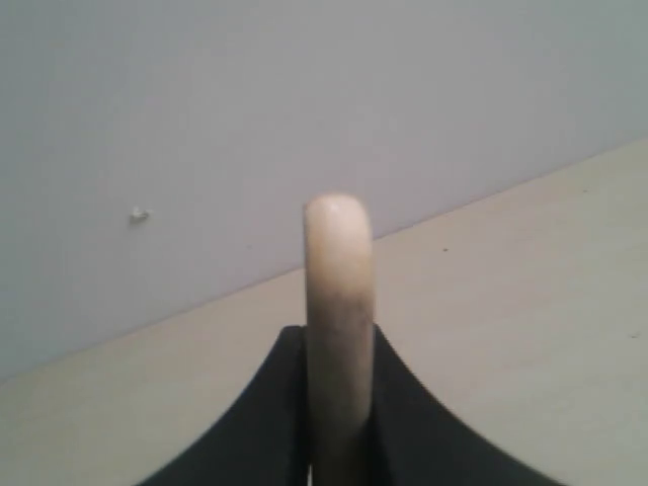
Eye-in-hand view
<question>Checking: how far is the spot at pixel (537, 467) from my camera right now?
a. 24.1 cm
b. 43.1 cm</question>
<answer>a</answer>
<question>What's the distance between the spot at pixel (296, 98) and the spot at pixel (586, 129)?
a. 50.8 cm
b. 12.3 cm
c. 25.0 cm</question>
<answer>c</answer>
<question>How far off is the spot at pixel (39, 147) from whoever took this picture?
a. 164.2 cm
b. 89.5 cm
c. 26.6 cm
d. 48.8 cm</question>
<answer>d</answer>
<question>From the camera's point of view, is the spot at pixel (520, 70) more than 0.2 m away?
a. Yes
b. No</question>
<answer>a</answer>
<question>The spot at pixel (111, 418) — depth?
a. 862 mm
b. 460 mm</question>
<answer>b</answer>
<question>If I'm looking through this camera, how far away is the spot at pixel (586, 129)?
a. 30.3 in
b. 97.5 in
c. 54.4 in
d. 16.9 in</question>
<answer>d</answer>
